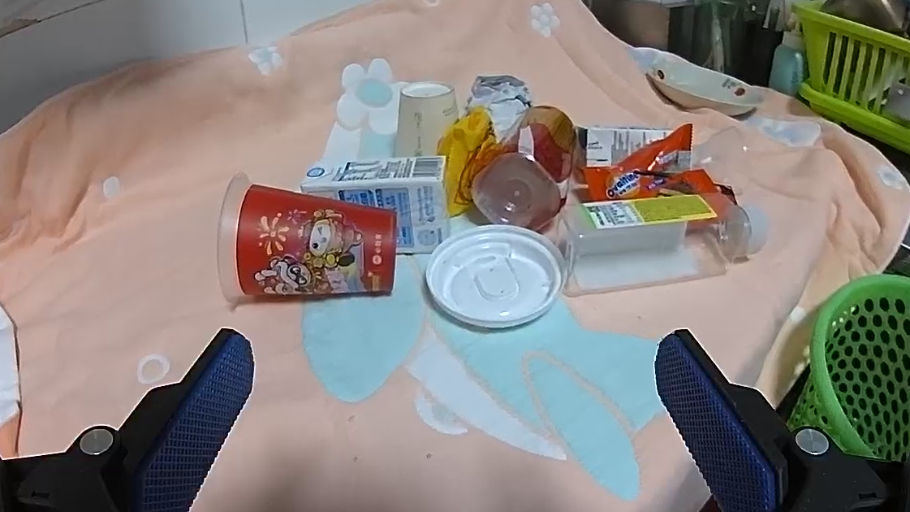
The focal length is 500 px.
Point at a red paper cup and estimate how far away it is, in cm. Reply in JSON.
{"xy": [312, 250], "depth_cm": 30.9}
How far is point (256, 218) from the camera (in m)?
0.303
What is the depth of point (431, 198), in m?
0.362
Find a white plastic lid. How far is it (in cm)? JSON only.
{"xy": [496, 276], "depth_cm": 35.7}
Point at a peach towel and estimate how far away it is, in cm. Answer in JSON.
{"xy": [142, 173], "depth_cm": 45.0}
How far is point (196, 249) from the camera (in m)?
0.393
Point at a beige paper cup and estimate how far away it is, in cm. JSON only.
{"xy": [424, 116], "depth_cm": 46.6}
